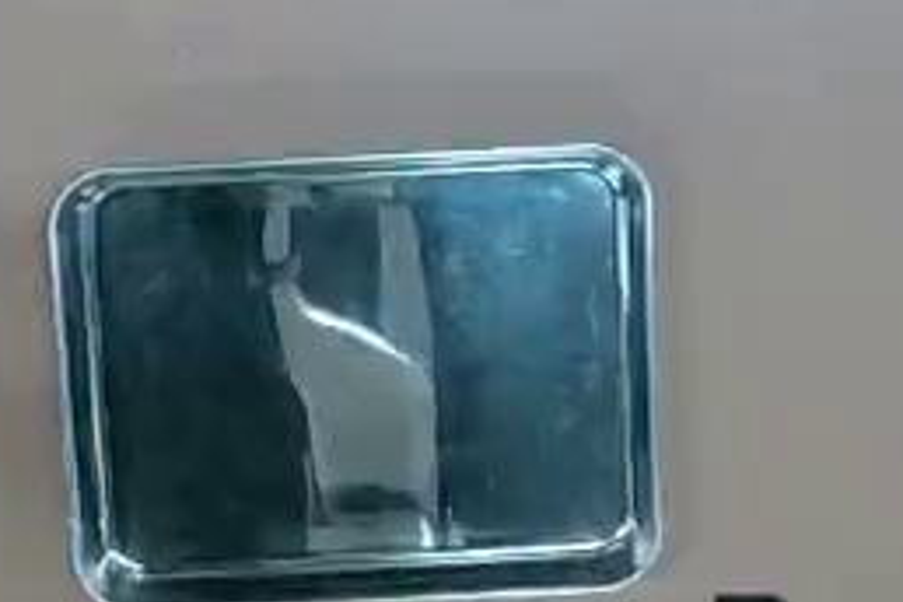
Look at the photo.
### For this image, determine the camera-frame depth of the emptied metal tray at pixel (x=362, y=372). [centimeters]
Approx. 61.3 centimeters.

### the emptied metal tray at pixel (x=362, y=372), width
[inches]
Approx. 10.3 inches.

